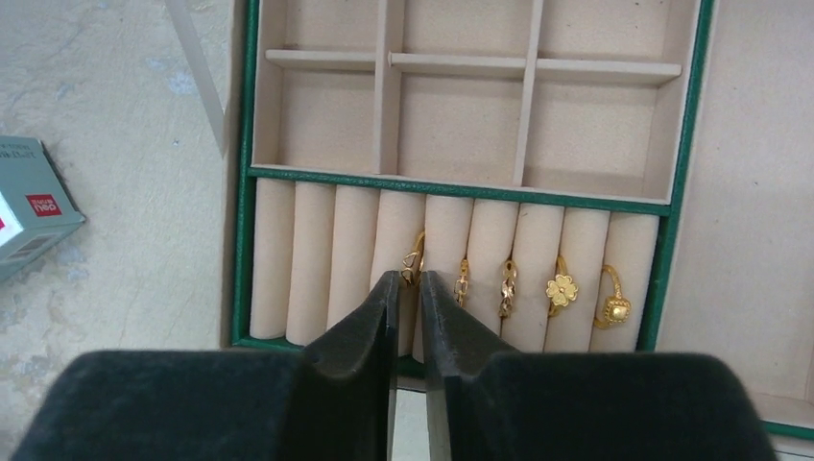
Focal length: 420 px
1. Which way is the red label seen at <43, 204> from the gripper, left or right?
From what I can see, left.
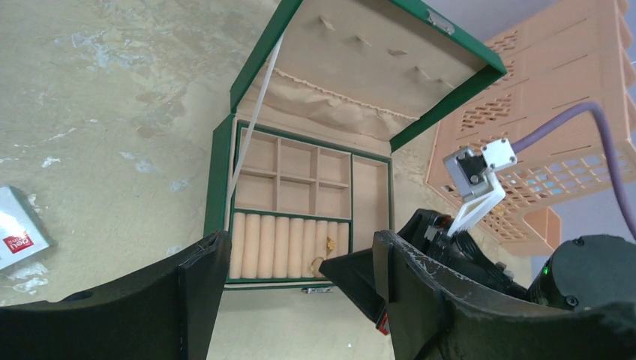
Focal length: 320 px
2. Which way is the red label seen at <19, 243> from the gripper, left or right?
From what I can see, left.
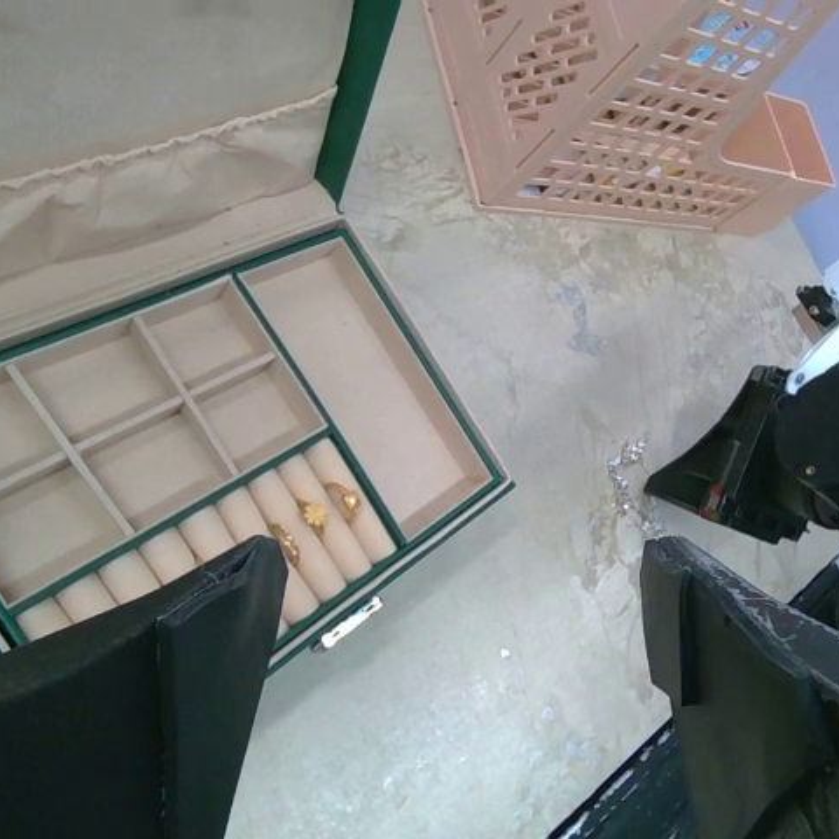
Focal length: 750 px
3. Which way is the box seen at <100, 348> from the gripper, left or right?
From what I can see, left.
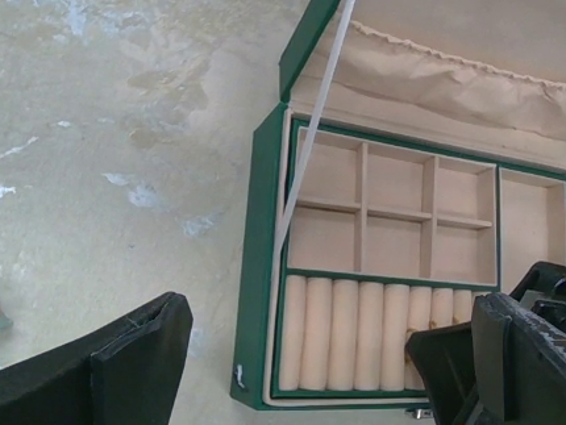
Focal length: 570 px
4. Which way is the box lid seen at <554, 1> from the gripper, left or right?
From what I can see, right.
